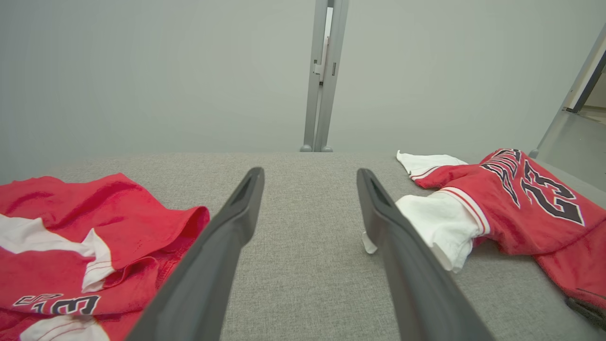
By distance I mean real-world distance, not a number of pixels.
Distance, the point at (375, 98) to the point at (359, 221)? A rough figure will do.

0.55 meters

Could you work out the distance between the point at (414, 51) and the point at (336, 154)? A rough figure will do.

0.47 meters

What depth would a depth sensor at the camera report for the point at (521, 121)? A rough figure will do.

0.87 meters

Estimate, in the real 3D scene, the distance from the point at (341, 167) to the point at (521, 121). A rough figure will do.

0.93 meters

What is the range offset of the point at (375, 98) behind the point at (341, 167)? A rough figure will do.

0.33 meters

